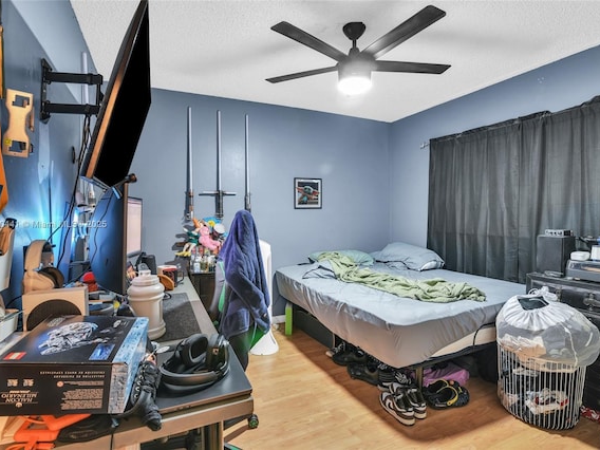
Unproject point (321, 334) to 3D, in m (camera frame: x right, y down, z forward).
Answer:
(0.22, 1.08, 3.18)

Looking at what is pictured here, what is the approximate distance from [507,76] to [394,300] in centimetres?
239

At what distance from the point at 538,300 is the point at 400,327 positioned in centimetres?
94

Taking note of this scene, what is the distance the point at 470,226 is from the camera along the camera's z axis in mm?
3398

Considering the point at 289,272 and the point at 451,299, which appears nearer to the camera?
the point at 451,299

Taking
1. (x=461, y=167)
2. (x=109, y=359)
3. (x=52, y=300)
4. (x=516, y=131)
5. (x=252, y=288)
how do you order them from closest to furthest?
(x=109, y=359) < (x=52, y=300) < (x=252, y=288) < (x=516, y=131) < (x=461, y=167)

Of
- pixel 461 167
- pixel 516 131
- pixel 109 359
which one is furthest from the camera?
pixel 461 167

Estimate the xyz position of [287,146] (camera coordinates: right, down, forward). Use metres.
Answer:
(-0.14, -0.94, 3.89)

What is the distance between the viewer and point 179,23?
7.11 ft

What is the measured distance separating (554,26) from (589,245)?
157 centimetres

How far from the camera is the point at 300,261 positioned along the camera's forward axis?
13.1 feet

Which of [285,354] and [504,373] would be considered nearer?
[504,373]

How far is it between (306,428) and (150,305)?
1355 mm

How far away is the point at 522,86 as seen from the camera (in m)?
2.92

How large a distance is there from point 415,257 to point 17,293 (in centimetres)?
341

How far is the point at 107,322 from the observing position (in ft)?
2.61

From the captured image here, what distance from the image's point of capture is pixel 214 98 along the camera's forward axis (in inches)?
140

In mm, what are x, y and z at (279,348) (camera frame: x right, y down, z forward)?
(-198, 1204, 3177)

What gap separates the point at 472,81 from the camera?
3.09m

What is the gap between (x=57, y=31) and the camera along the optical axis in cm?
160

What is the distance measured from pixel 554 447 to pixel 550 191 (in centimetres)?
192

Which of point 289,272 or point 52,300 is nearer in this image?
point 52,300

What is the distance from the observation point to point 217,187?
141 inches
